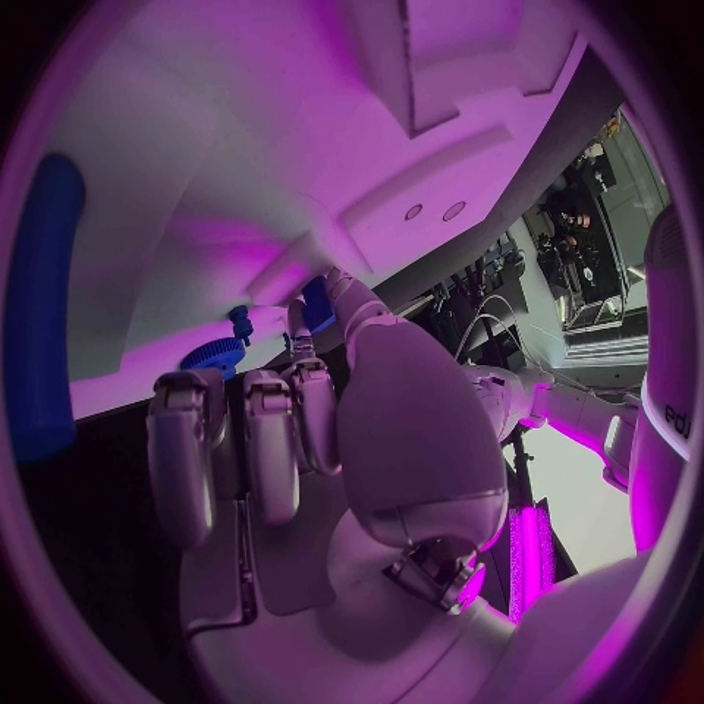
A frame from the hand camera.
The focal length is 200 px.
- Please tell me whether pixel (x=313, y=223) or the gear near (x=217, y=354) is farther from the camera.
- the gear near (x=217, y=354)
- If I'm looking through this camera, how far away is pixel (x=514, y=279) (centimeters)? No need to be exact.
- roughly 103 centimeters
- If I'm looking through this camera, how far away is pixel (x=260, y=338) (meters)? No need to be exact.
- roughly 0.20 meters
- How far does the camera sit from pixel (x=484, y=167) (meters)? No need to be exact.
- roughly 0.09 meters
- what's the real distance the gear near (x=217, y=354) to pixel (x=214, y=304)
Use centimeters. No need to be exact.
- roughly 5 centimeters
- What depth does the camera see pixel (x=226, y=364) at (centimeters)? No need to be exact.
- roughly 15 centimeters
